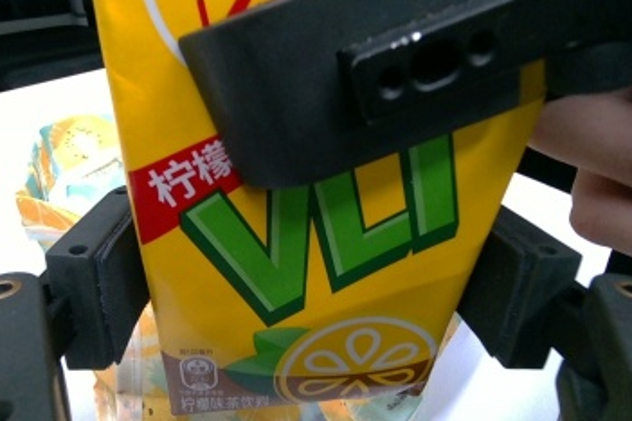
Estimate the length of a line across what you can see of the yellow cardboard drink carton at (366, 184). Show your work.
Physical size ~ 6.4 cm
Edge pixels: (133, 202), (510, 173)
Size in the image = sqrt((510 - 133)**2 + (202 - 173)**2) = 378 px
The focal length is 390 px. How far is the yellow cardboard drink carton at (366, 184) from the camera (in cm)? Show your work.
Depth = focal length * physical size / size in the image = 390 * 6.4 / 378 = 6.6 cm
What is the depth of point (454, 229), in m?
0.071
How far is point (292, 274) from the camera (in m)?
0.072
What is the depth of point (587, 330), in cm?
6.2
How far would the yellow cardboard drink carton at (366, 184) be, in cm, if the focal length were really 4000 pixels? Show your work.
Depth = focal length * physical size / size in the image = 4000 * 6.4 / 378 = 67.7 cm
